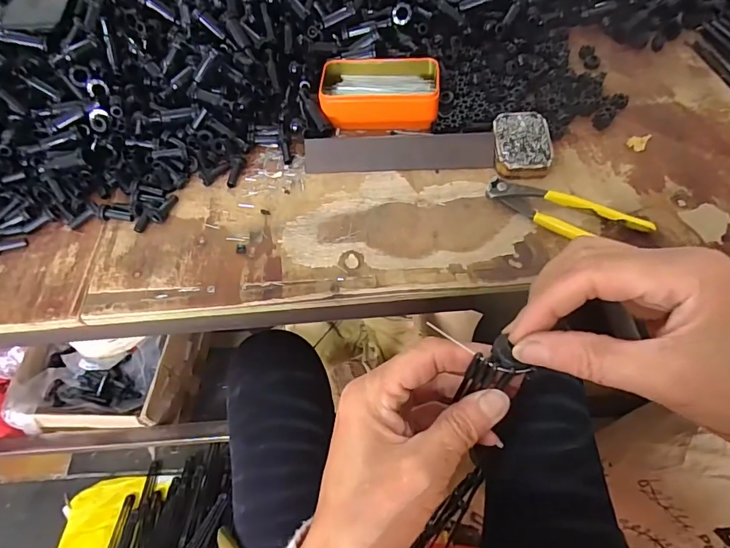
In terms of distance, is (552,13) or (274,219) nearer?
(274,219)

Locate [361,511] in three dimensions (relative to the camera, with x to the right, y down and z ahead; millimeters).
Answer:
(-1, 107, 205)

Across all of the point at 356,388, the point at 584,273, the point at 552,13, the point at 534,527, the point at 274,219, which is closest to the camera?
the point at 584,273

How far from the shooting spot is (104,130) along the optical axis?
53.9 cm

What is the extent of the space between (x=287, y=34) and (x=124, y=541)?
104.7 centimetres

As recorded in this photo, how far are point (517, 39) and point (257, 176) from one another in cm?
38.3

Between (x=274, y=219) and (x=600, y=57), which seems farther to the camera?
(x=600, y=57)

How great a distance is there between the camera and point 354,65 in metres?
0.574

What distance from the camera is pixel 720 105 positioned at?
21.19 inches

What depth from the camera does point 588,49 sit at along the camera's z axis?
1.949ft

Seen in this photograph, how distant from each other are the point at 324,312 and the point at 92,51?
1.413 feet

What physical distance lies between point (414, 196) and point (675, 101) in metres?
0.339

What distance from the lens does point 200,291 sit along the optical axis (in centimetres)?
46.4

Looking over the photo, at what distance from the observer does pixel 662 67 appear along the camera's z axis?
582mm

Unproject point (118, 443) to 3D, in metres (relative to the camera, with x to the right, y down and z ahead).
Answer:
(-0.517, 0.356, 0.958)

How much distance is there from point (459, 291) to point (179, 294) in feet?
0.928

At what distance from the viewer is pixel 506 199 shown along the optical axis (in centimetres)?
49.5

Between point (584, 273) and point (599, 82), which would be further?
point (599, 82)

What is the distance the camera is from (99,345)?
99.8 cm

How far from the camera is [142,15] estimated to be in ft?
1.844

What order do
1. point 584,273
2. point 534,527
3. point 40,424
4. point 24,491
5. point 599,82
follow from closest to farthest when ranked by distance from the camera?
point 584,273 → point 534,527 → point 599,82 → point 40,424 → point 24,491

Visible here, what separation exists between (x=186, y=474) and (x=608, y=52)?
1112 mm

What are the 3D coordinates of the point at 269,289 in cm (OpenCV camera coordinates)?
(-9.7, 1.6, 46.2)
